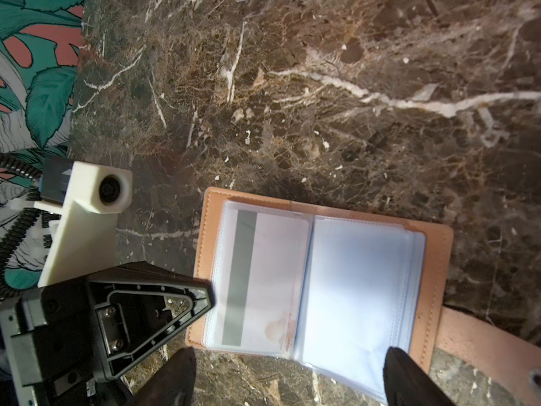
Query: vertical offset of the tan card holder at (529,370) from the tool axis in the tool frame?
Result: down: 2.4 cm
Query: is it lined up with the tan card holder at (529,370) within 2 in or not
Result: no
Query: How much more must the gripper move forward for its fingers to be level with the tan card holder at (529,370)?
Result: about 1.1 cm
